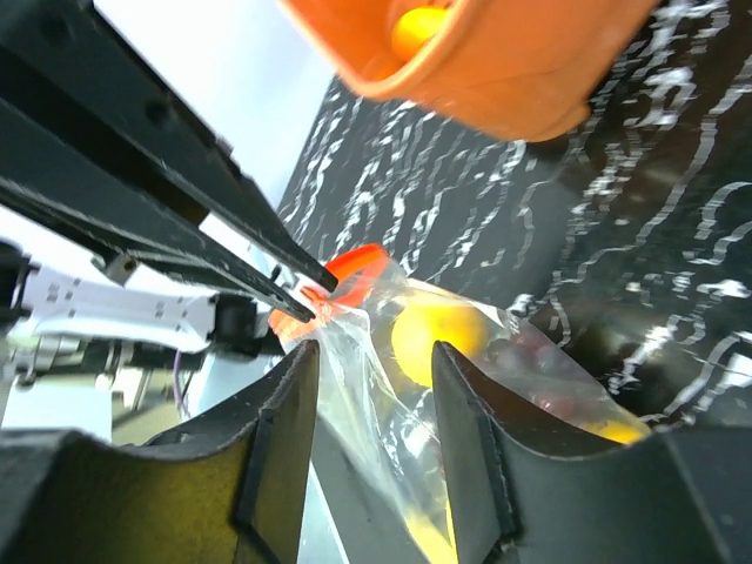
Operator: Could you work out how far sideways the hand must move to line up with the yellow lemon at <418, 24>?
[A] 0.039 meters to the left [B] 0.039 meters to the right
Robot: [B] 0.039 meters to the right
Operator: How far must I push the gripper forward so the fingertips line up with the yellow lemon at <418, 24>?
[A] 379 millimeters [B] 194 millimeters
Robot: [A] 379 millimeters
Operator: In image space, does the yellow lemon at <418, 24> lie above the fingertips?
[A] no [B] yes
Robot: [B] yes
